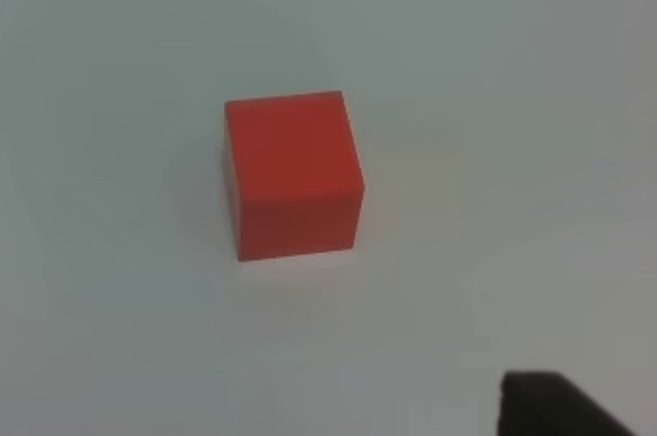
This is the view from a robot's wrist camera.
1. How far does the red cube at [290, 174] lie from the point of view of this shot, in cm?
About 35.2 cm
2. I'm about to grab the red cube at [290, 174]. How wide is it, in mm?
About 40 mm
